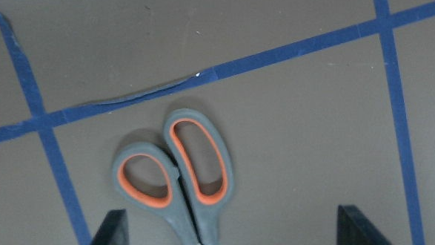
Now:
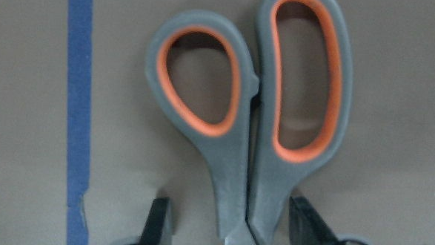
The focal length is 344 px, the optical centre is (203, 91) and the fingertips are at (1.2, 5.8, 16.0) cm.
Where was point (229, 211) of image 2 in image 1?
[189, 242]
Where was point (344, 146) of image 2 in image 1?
[238, 183]
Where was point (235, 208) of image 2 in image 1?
[191, 240]
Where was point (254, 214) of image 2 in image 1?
[203, 238]
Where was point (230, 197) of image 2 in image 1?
[186, 235]
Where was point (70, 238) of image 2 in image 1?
out of view
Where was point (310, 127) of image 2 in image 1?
[216, 179]
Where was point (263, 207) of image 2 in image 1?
[206, 233]
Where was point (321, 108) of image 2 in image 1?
[217, 168]
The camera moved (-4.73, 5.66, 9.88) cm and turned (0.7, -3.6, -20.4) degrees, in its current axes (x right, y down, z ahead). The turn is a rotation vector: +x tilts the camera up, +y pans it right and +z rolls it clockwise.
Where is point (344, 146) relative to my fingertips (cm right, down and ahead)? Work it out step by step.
In image 1: (238, 183)
Lens distortion: small
Corrected for the turn = (238, 183) rotated by (-0.7, 3.6, 20.4) degrees = (224, 198)
Disparity in x = 224 − 344 = -120 px
Pixels from centre = 224 − 203 = 21 px
Depth = (focal length × move right − pixels from centre × move ahead) / disparity = (344 × (-4.73) − 21 × 9.88) / (-120) = (-1627.12 − 207.48) / (-120) = -1834.6 / (-120) = 15.3 cm
Right of the camera = (x − centre x) × depth / focal length = (344 − 203) × 15.3 / 344 = 6.3 cm
Down from the camera = (y − centre y) × depth / focal length = (146 − 91) × 15.3 / 344 = 2.4 cm
From the fingertips = (right, down, depth) − fingertips = (6.3, 2.4, 15.3) − (1.2, 5.8, 16.0) = (5.1, -3.4, -0.7) cm
Between the fingers? no
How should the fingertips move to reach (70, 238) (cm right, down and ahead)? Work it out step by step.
In image 1: out of view, so can't triangulate
Estimated depth ≈ 15.6 cm
Right of the camera = (x − centre x) × depth / focal length = (70 − 203) × 15.6 / 344 = -6.0 cm
Down from the camera = (y − centre y) × depth / focal length = (238 − 91) × 15.6 / 344 = 6.7 cm
From the fingertips = (right, down, depth) − fingertips = (-6.0, 6.7, 15.6) − (1.2, 5.8, 16.0) = (-7.2, 0.9, -0.4) cm
Between the fingers? no
